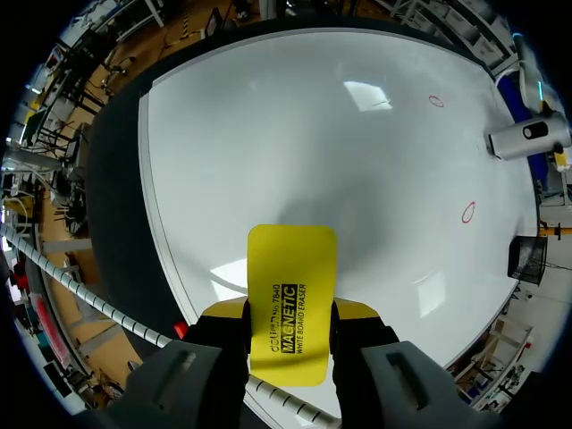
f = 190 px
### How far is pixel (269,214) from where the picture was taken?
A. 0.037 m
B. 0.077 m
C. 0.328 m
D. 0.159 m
D. 0.159 m

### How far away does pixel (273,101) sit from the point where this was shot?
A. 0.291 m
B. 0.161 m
B. 0.161 m

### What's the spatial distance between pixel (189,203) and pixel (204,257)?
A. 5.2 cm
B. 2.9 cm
A. 5.2 cm

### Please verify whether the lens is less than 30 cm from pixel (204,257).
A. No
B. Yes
B. Yes

